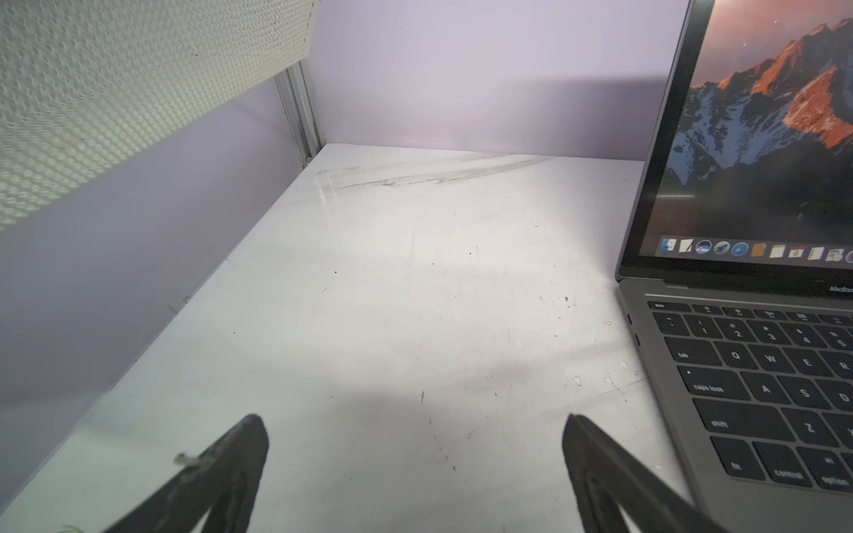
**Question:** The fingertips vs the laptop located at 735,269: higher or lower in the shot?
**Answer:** lower

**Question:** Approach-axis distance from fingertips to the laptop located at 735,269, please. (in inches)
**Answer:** 4.9 inches

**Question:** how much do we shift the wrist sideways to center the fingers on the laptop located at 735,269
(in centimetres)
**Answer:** right by 22.5 centimetres

